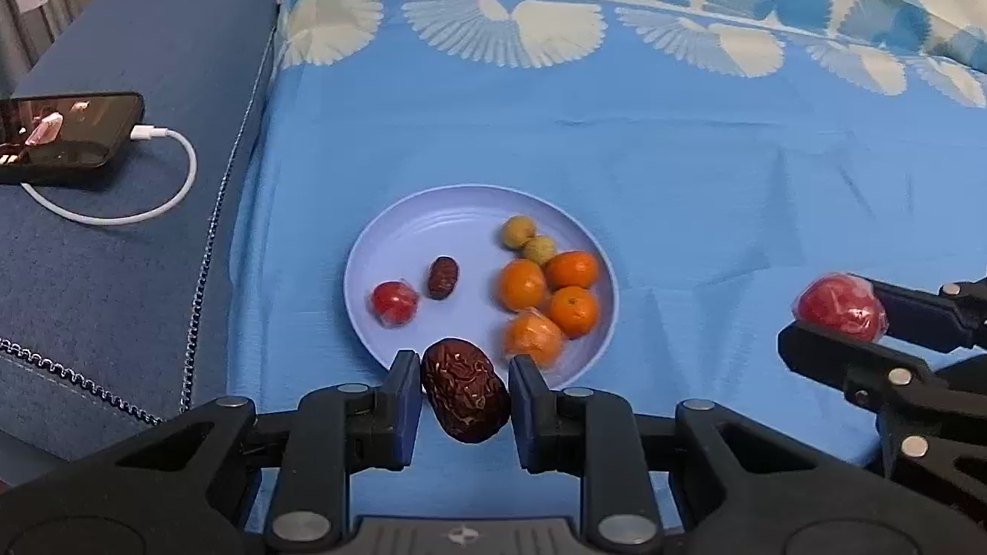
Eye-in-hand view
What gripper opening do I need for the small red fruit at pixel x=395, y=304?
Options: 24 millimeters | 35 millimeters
35 millimeters
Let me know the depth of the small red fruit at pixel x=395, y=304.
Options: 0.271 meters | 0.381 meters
0.381 meters
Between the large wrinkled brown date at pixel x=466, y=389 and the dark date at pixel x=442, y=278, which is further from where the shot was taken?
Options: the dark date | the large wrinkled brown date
the dark date
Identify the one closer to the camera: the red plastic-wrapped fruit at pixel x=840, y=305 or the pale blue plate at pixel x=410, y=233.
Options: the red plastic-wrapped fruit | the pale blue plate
the red plastic-wrapped fruit
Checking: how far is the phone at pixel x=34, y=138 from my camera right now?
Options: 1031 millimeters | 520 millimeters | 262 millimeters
262 millimeters
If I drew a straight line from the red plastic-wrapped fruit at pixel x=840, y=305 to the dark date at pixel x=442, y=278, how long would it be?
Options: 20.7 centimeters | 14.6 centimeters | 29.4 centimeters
29.4 centimeters
